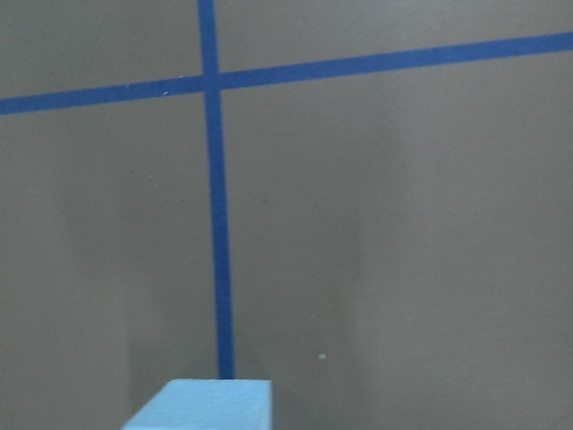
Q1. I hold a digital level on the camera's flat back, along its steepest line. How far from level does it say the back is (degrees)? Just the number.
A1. 5

